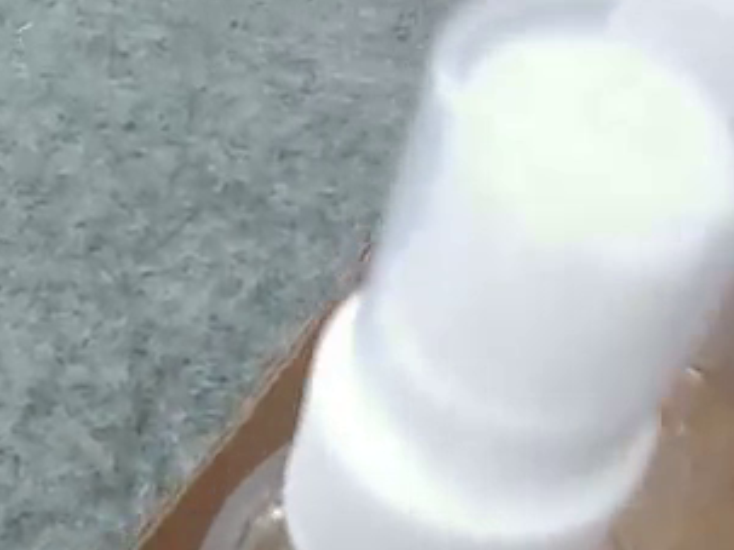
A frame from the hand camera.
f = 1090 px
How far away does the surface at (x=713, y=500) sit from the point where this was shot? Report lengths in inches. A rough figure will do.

~8 inches

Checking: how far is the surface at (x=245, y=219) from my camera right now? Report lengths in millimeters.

~256 millimeters

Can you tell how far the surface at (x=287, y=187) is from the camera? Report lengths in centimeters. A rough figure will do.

~26 centimeters

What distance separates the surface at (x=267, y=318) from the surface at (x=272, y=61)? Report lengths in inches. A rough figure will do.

~4 inches

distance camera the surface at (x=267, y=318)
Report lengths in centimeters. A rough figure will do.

~24 centimeters

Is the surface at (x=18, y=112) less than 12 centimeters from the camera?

no

